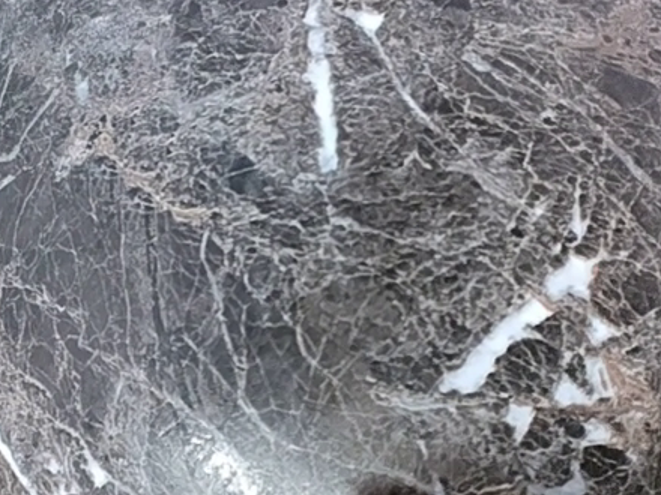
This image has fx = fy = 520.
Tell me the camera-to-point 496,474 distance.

90 millimeters

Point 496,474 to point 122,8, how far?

180 millimeters

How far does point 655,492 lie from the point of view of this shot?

77 millimeters

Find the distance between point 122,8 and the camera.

159 millimeters

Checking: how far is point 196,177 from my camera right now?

129 millimeters

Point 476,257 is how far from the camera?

100 millimeters

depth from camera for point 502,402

92 millimeters

